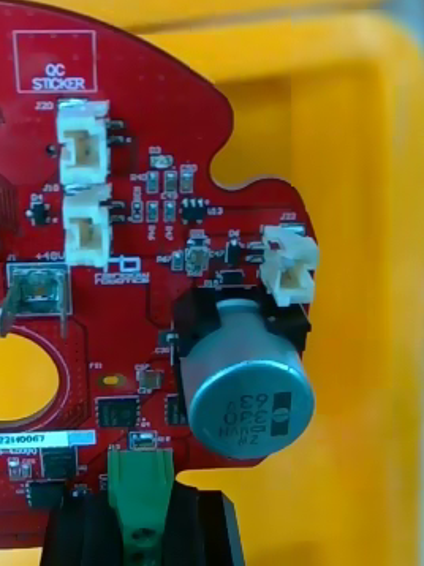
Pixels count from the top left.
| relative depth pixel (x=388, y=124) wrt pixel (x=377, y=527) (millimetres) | -63 |
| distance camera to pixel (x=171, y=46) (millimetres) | 160 |
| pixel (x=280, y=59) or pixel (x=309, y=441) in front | pixel (x=280, y=59) |
